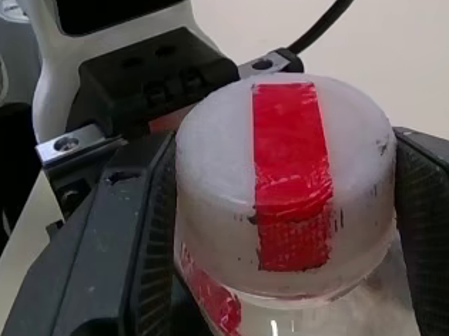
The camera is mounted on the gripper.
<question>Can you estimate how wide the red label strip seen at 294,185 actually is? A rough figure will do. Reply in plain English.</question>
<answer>About 1 cm, judging by the image.</answer>
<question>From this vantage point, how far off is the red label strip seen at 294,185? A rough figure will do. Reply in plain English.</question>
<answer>Around 9 cm.</answer>
